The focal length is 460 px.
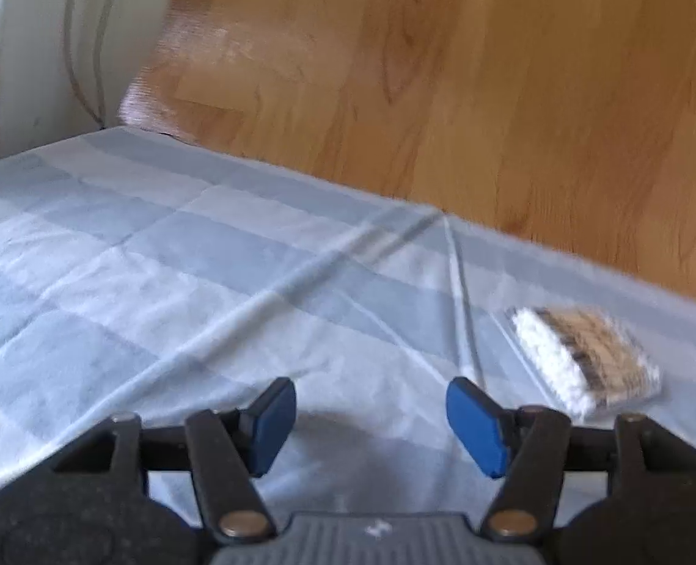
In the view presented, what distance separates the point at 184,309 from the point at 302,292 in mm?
61

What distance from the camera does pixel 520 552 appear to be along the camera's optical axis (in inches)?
1.97

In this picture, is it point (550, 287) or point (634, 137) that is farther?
point (634, 137)

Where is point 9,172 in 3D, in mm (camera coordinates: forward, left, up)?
(266, 259, 82)

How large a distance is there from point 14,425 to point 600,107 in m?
0.504

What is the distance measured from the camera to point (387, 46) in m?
0.402

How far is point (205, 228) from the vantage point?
264 mm

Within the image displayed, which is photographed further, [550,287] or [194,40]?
[194,40]

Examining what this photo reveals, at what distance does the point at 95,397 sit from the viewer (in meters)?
0.141

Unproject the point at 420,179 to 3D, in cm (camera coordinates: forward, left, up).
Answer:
(42.2, -6.8, 9.9)

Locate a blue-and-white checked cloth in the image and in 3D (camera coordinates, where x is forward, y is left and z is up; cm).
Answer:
(135, 253), at (22.5, 11.4, 1.5)

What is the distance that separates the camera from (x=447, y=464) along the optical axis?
0.156 metres

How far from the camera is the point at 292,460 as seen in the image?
0.472ft

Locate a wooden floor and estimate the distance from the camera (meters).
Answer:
[489,46], 0.380 meters

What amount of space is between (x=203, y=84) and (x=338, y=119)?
0.491ft

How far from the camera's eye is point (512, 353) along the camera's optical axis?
0.226 m

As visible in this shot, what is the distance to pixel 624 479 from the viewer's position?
0.062 meters

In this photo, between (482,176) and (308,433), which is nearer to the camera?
(308,433)

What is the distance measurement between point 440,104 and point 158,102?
295 millimetres
